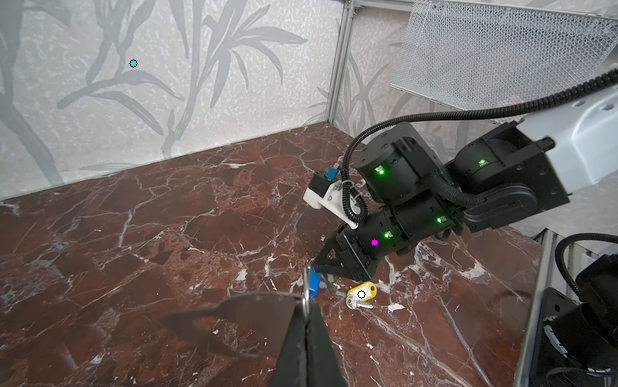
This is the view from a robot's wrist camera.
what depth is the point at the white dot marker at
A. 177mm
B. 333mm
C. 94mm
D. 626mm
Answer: B
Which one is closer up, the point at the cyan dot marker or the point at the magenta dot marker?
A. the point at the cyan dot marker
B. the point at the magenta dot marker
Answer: B
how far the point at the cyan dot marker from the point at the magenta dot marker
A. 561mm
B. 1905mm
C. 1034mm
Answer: A
